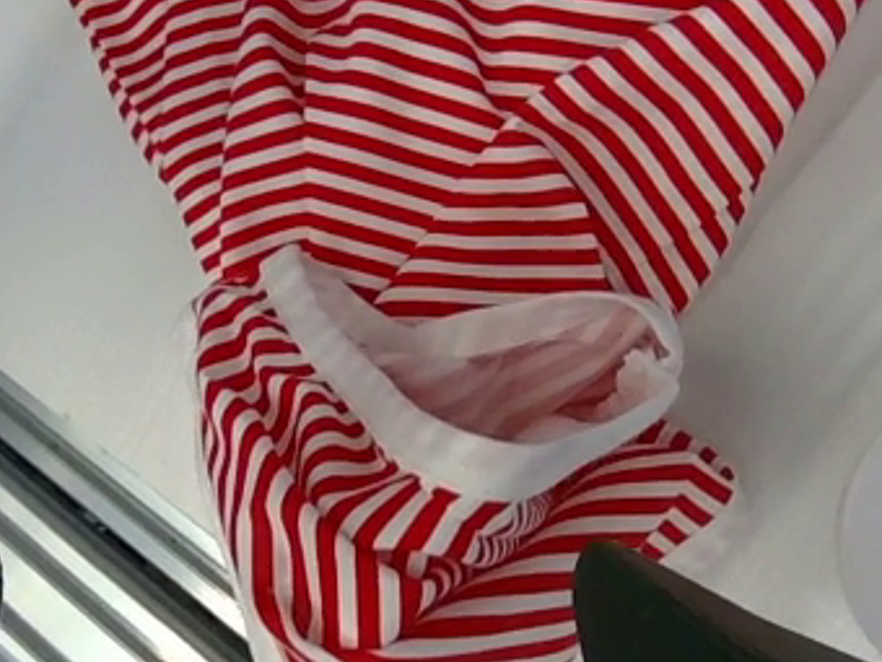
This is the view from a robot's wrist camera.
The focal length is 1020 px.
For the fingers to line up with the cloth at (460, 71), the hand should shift 55 millimetres to the right.
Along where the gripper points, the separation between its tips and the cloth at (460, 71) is 217 millimetres.
